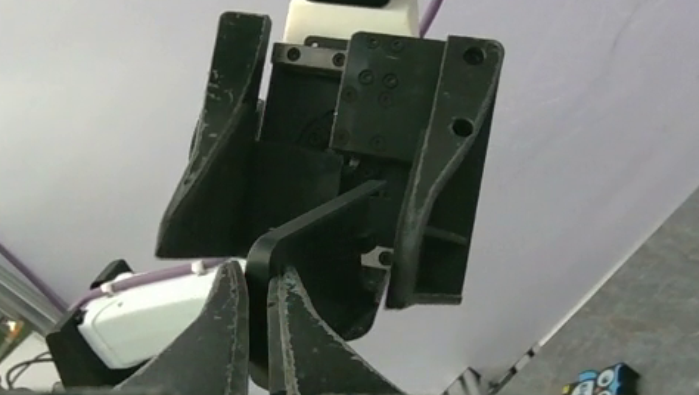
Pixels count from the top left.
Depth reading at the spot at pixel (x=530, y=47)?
75.7 cm
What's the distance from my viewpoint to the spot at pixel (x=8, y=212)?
77.7 cm
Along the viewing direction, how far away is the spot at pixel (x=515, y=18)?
74.9 cm
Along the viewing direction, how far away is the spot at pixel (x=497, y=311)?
83.1 cm
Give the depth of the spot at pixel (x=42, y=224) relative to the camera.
78.3 cm
